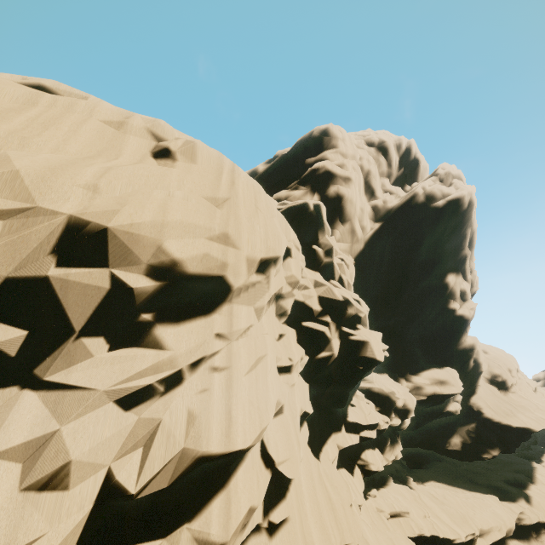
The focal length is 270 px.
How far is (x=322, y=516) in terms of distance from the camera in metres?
9.86

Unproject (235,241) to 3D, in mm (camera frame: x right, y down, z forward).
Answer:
(-932, -782, 6855)

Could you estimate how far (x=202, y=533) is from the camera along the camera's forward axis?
5441 millimetres

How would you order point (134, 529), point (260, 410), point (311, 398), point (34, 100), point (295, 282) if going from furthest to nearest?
1. point (311, 398)
2. point (295, 282)
3. point (34, 100)
4. point (260, 410)
5. point (134, 529)

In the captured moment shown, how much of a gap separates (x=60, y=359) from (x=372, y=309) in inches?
1088

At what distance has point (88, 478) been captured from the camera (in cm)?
432

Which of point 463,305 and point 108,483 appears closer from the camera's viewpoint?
point 108,483

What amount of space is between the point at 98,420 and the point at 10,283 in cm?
258

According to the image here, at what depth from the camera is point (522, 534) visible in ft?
76.4

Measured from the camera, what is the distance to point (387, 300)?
92.5ft

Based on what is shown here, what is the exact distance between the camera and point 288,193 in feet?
72.6

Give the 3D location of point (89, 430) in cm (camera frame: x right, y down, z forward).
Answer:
(-291, 251, 434)

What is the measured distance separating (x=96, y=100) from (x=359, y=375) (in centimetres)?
1590

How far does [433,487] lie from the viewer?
80.1 feet

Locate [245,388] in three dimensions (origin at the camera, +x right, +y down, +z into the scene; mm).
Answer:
(-690, 2991, 7012)

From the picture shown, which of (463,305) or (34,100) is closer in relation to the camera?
(34,100)

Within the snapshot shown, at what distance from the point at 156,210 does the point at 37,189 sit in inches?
76.5

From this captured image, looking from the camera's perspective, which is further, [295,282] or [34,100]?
[295,282]

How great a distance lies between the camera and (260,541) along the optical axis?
731cm

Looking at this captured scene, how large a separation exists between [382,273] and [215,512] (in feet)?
84.7

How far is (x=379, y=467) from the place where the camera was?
17984 mm

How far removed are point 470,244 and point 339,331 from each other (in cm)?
2744

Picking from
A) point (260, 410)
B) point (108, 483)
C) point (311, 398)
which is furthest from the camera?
point (311, 398)
